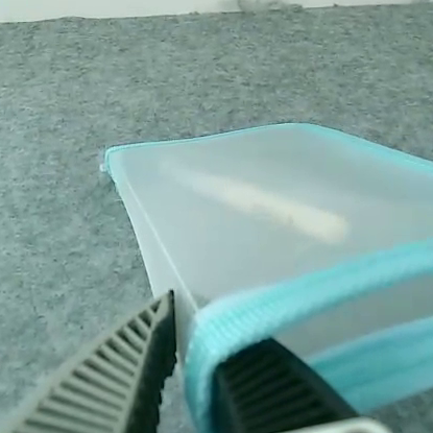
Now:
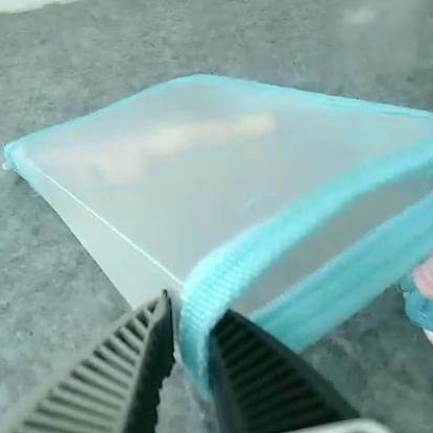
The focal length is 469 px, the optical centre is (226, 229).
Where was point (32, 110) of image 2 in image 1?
[105, 114]
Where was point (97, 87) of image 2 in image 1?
[168, 101]
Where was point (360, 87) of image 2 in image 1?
[422, 139]
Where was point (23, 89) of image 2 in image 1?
[98, 93]
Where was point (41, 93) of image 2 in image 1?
[115, 99]
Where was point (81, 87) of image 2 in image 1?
[154, 99]
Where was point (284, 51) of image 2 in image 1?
[351, 94]
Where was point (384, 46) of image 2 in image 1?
out of view
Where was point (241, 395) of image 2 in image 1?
on the gripper
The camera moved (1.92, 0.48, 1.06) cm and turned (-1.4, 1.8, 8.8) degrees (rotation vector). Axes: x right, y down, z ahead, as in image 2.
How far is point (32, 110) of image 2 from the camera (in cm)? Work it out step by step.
Match in image 1: (105, 114)
Lens distortion: small
Corrected for the turn = (105, 114) rotated by (1.4, -1.8, -8.8) degrees = (71, 122)
Parallax in x = 71 − 32 = 39 px
Pixels from centre = 71 − 226 = -155 px
Depth = (focal length × move right − pixels from centre × move ahead) ÷ parallax = (469 × 1.92 − (-155) × 1.06) ÷ 39 = (900.48 − (-164.3)) ÷ 39 = 1064.78 ÷ 39 = 27.3 cm
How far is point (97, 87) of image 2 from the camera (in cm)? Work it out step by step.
Match in image 1: (168, 101)
Lens distortion: small
Corrected for the turn = (168, 101) rotated by (1.4, -1.8, -8.8) degrees = (133, 100)
Parallax in x = 133 − 97 = 36 px
Pixels from centre = 133 − 226 = -93 px
Depth = (focal length × move right − pixels from centre × move ahead) ÷ parallax = (469 × 1.92 − (-93) × 1.06) ÷ 36 = (900.48 − (-98.58)) ÷ 36 = 999.06 ÷ 36 = 27.8 cm
